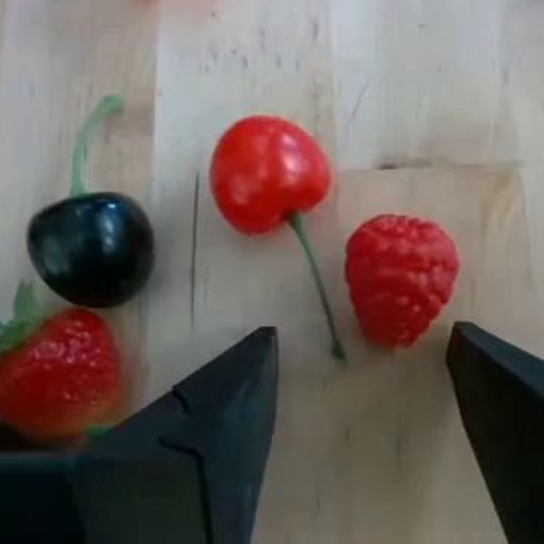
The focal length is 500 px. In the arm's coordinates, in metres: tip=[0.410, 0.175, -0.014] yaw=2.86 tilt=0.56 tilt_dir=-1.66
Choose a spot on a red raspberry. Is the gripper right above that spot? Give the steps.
Red raspberry: pixel (401, 278)
Where the gripper would land: (377, 354)
Gap right in the picture ≈ 0.005 m
Gap up in the picture ≈ 0.014 m
Picture right, in the arm's axes = (cos(yaw), sin(yaw)) = (cos(2.86), sin(2.86)) = (-0.961, 0.278)
Picture up, in the arm's axes = (-sin(yaw), cos(yaw)) = (-0.278, -0.961)
Move = gap right × picture right + gap up × picture up = 0.005 × (-0.961, 0.278) + 0.014 × (-0.278, -0.961) = (-0.009, -0.012) m
Goal = tip + move = (0.410, 0.175) + (-0.009, -0.012) = (0.401, 0.163) m
Length of the move = √((-0.009)² + (-0.012)²) = 0.015 m
Lined up (within 0.02 m)? 0.015 < 0.02, so yes
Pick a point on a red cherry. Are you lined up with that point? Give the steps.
Red cherry: pixel (269, 171)
Where the gripper would land: (377, 354)
Gap right in the picture ≈ -0.021 m
Gap up in the picture ≈ 0.037 m
Picture right, in the arm's axes = (cos(yaw), sin(yaw)) = (cos(2.86), sin(2.86)) = (-0.961, 0.278)
Picture up, in the arm's axes = (-sin(yaw), cos(yaw)) = (-0.278, -0.961)
Move = gap right × picture right + gap up × picture up = -0.021 × (-0.961, 0.278) + 0.037 × (-0.278, -0.961) = (0.010, -0.041) m
Goal = tip + move = (0.410, 0.175) + (0.010, -0.041) = (0.420, 0.134) m
Length of the move = √(0.010² + (-0.041)²) = 0.042 m
Lined up (within 0.02 m)? 0.042 ≥ 0.02, so no
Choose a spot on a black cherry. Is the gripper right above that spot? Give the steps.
Black cherry: pixel (91, 247)
Where the gripper would land: (377, 354)
Gap right in the picture ≈ -0.057 m
Gap up in the picture ≈ 0.021 m
Picture right, in the arm's axes = (cos(yaw), sin(yaw)) = (cos(2.86), sin(2.86)) = (-0.961, 0.278)
Picture up, in the arm's axes = (-sin(yaw), cos(yaw)) = (-0.278, -0.961)
Move = gap right × picture right + gap up × picture up = -0.057 × (-0.961, 0.278) + 0.021 × (-0.278, -0.961) = (0.049, -0.036) m
Goal = tip + move = (0.410, 0.175) + (0.049, -0.036) = (0.459, 0.139) m
Length of the move = √(0.049² + (-0.036)²) = 0.061 m
Lined up (within 0.02 m)? 0.061 ≥ 0.02, so no
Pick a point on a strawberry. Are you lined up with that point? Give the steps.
Strawberry: pixel (53, 370)
Where the gripper would land: (377, 354)
Gap right in the picture ≈ -0.065 m
Gap up in the picture ≈ -0.003 m
Picture right, in the arm's axes = (cos(yaw), sin(yaw)) = (cos(2.86), sin(2.86)) = (-0.961, 0.278)
Picture up, in the arm's axes = (-sin(yaw), cos(yaw)) = (-0.278, -0.961)
Move = gap right × picture right + gap up × picture up = -0.065 × (-0.961, 0.278) + (-0.003) × (-0.278, -0.961) = (0.063, -0.015) m
Goal = tip + move = (0.410, 0.175) + (0.063, -0.015) = (0.473, 0.160) m
Length of the move = √(0.063² + (-0.015)²) = 0.065 m
Lined up (within 0.02 m)? 0.065 ≥ 0.02, so no
